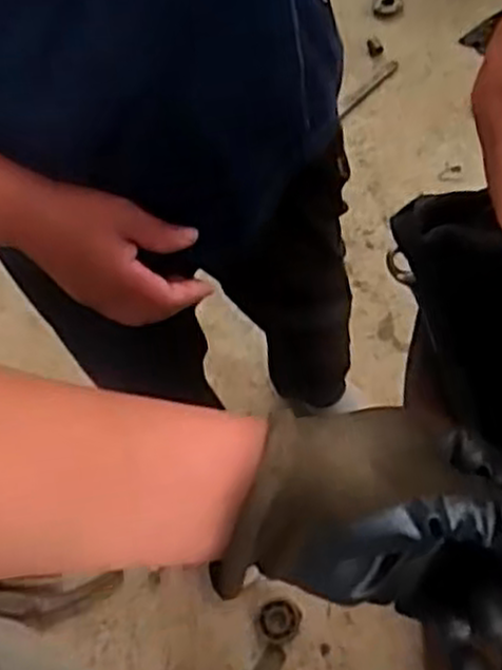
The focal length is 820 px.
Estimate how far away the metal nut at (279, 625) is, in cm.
133.9
